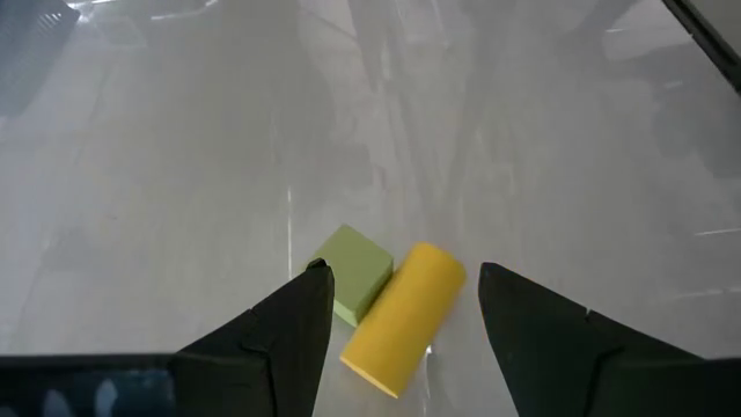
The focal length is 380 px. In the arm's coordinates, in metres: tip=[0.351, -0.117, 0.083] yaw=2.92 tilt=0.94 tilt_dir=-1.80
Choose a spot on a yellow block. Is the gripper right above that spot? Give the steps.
Yellow block: at (397, 329)
Where the gripper would land: (398, 329)
Gap right in the picture: about -0.001 m
Gap up in the picture: about 0.000 m
Picture right, in the arm's axes = (cos(yaw), sin(yaw)) = (cos(2.92), sin(2.92)) = (-0.976, 0.220)
Picture up, in the arm's axes = (-sin(yaw), cos(yaw)) = (-0.220, -0.976)
Move = gap right * picture right + gap up * picture up = -0.001 * (-0.976, 0.220) + 0.000 * (-0.220, -0.976) = (0.001, 0.000) m
New position = tip + move = (0.351, -0.117) + (0.001, 0.000) = (0.352, -0.117) m
Length of the move = sqrt(0.001^2 + 0.000^2) = 0.001 m
Lined up (within 0.02 m)? 0.001 < 0.02, so yes
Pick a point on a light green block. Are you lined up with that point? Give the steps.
Light green block: at (359, 260)
Where the gripper would land: (398, 329)
Gap right in the picture: about -0.017 m
Gap up in the picture: about 0.029 m
Picture right, in the arm's axes = (cos(yaw), sin(yaw)) = (cos(2.92), sin(2.92)) = (-0.976, 0.220)
Picture up, in the arm's axes = (-sin(yaw), cos(yaw)) = (-0.220, -0.976)
Move = gap right * picture right + gap up * picture up = -0.017 * (-0.976, 0.220) + 0.029 * (-0.220, -0.976) = (0.010, -0.032) m
New position = tip + move = (0.351, -0.117) + (0.010, -0.032) = (0.361, -0.149) m
Length of the move = sqrt(0.010^2 + (-0.032)^2) = 0.034 m
Lined up (within 0.02 m)? 0.034 >= 0.02, so no
